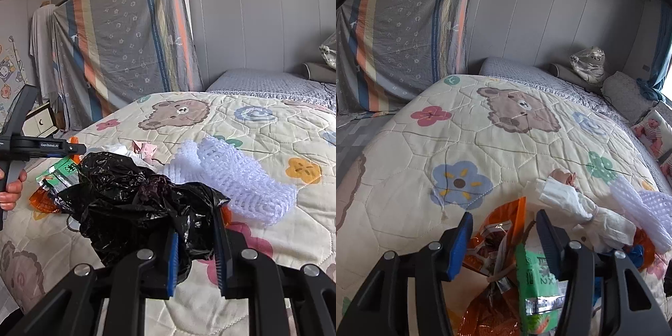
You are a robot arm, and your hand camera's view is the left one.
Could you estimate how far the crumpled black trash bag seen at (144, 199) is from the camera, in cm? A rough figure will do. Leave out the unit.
13
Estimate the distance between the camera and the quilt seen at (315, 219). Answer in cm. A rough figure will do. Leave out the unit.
19
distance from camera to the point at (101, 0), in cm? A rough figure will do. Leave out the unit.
139
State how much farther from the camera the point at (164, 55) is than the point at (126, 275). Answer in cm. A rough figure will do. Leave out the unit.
147
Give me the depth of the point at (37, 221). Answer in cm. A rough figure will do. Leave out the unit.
28
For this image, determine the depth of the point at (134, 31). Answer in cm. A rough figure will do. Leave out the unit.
149
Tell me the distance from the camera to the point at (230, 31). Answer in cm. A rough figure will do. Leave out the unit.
163
